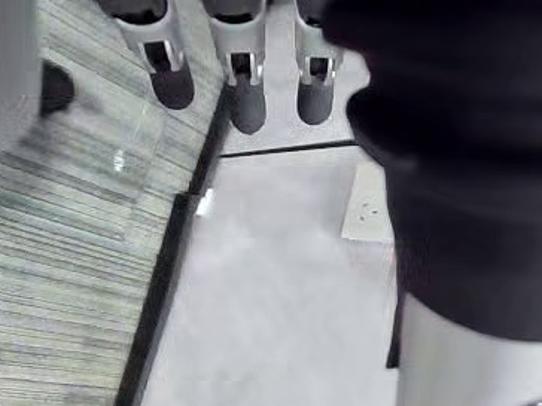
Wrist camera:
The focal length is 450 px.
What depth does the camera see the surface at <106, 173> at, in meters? 0.570 m
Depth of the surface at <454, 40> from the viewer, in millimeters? 52 mm
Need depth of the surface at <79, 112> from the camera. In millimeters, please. 552 mm
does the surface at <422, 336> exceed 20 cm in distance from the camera nope
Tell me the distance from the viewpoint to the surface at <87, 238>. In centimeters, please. 55.2 cm
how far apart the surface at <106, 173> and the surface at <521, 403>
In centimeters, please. 55.8 cm
